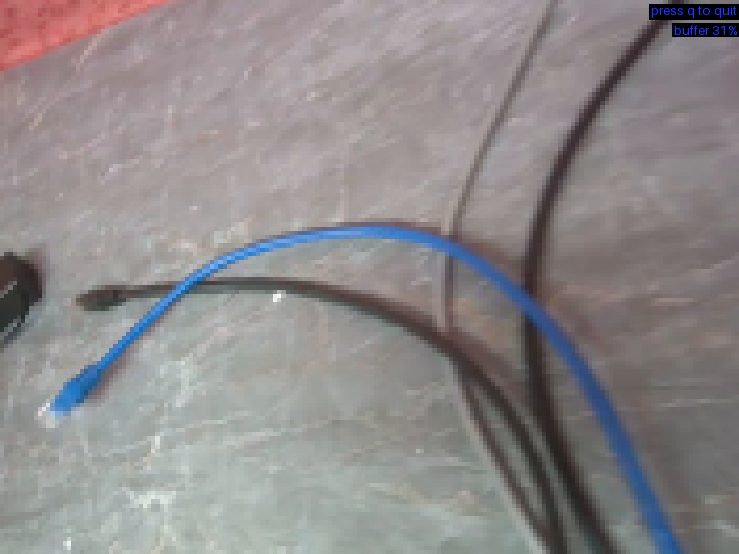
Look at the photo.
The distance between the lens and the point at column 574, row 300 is 25.6 cm.
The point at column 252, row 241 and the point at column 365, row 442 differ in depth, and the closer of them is the point at column 365, row 442.
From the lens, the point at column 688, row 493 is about 21.5 cm away.
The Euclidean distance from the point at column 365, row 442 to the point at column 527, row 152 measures 15.9 cm.
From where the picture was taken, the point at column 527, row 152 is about 29.4 cm away.
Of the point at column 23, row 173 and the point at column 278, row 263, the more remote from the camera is the point at column 23, row 173.
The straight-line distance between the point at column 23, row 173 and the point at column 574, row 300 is 44.4 cm.
